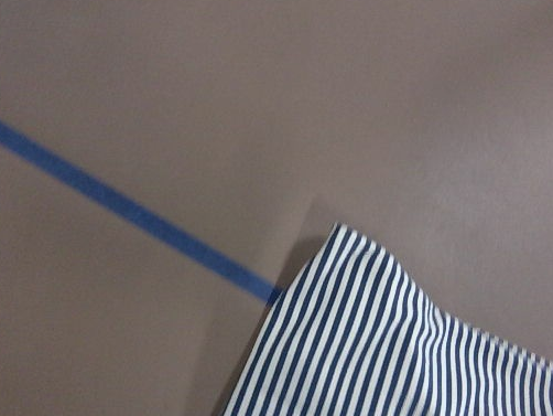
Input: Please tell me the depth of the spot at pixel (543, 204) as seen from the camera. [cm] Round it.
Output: It's about 31 centimeters away.
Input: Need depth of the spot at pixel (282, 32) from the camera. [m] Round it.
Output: Around 0.30 meters.
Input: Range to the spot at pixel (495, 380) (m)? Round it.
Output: Roughly 0.27 meters from the viewpoint.
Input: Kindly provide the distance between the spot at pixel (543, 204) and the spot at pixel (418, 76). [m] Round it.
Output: ~0.11 meters
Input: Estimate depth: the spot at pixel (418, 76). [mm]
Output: It's 311 millimeters away.
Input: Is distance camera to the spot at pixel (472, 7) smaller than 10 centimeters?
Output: No
